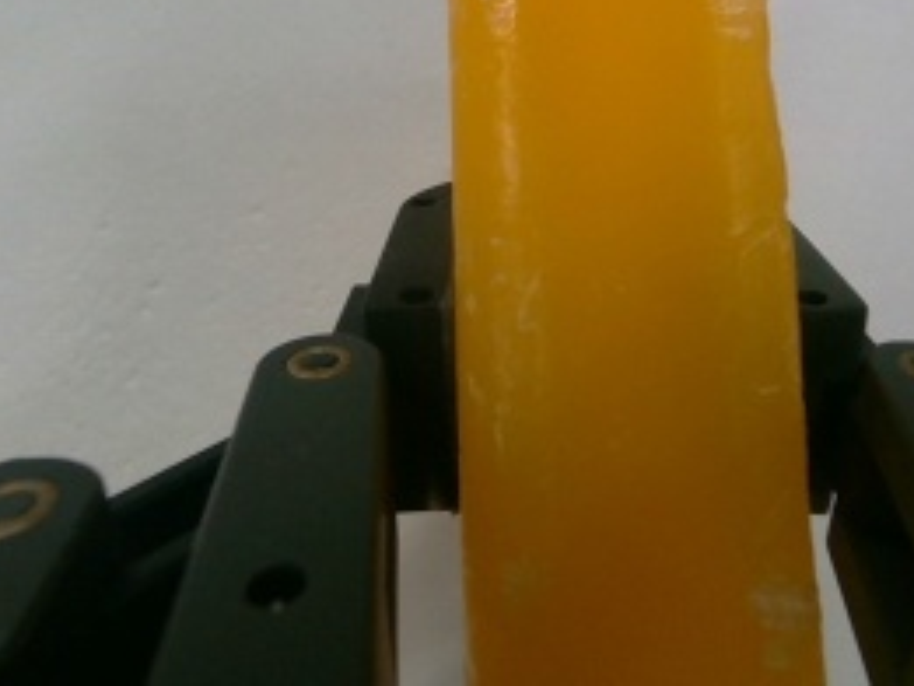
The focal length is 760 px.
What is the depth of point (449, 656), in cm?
13.7
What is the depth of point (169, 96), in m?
0.151
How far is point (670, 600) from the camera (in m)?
0.069
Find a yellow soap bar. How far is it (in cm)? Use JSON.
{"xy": [628, 341], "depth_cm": 7.2}
